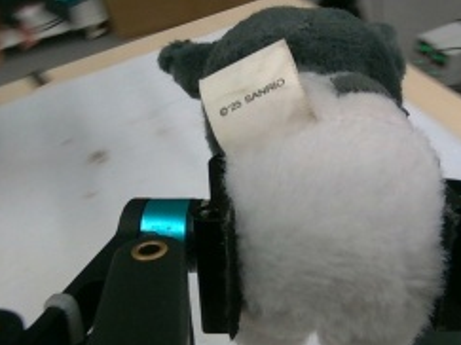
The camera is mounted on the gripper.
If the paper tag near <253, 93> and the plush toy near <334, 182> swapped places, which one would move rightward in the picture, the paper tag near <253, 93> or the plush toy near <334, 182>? the paper tag
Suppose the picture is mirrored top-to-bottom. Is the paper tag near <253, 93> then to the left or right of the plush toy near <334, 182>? left
